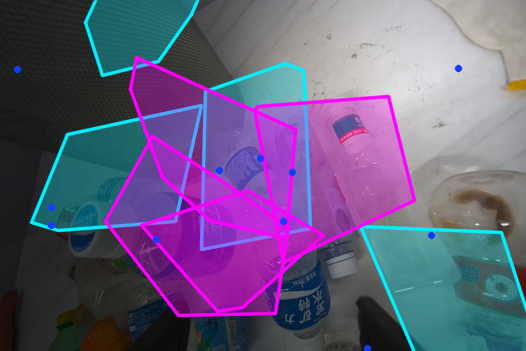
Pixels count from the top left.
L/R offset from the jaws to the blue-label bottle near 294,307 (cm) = right 2
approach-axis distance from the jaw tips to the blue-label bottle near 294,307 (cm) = 7
